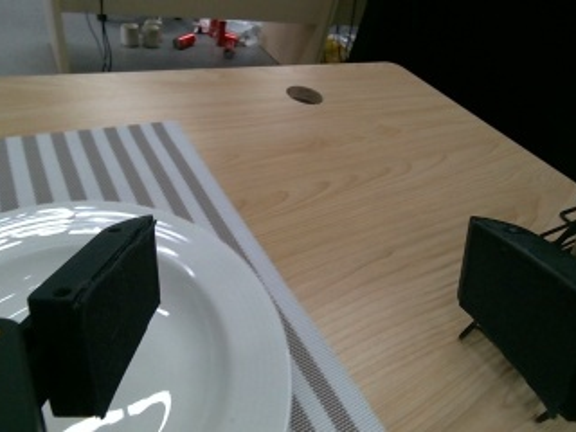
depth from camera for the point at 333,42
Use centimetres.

About 213.9 cm from the camera.

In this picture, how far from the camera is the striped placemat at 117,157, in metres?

0.338 m or so.

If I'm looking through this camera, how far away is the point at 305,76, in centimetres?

Its depth is about 55.1 cm.

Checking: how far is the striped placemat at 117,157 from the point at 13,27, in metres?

approx 2.226 m

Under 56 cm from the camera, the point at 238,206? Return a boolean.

True

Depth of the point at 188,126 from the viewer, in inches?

Approximately 15.6 in.

